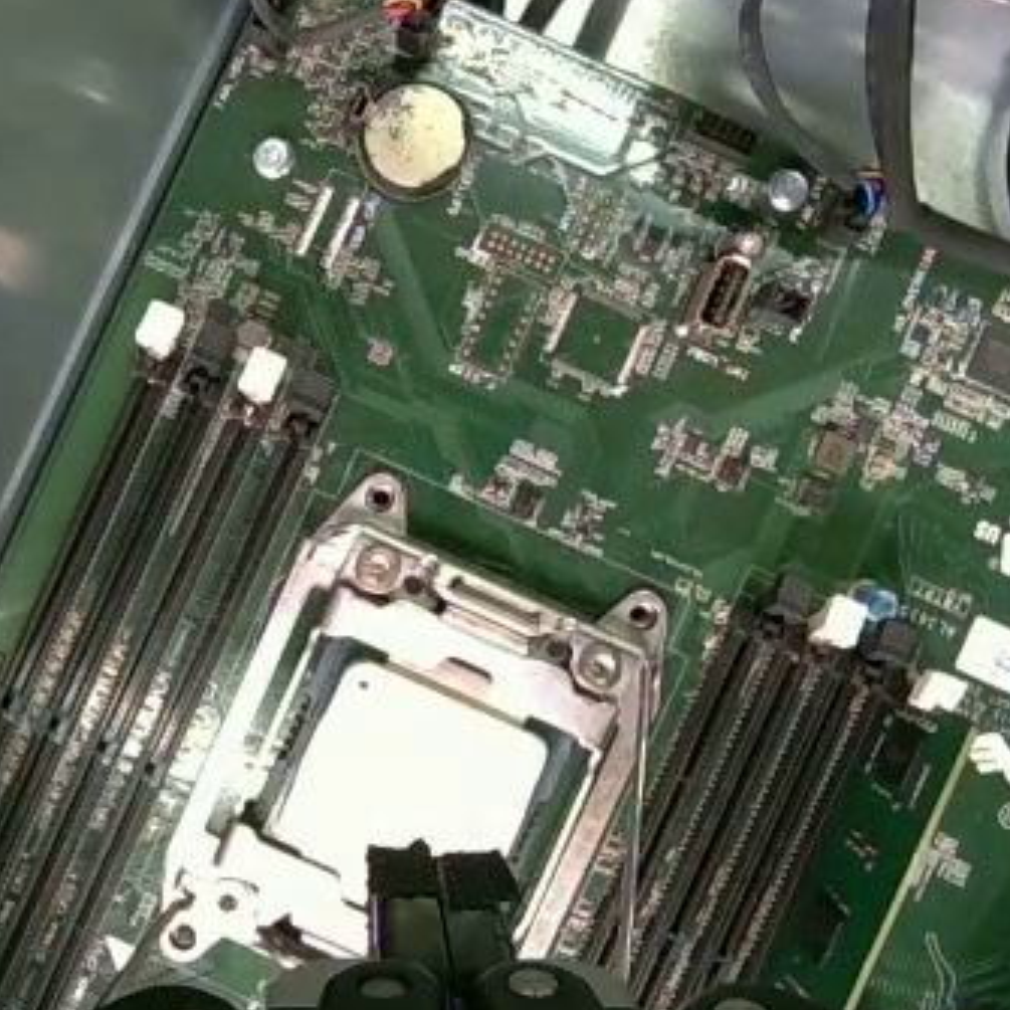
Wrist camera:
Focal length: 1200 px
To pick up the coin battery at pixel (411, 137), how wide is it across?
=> 21 millimeters
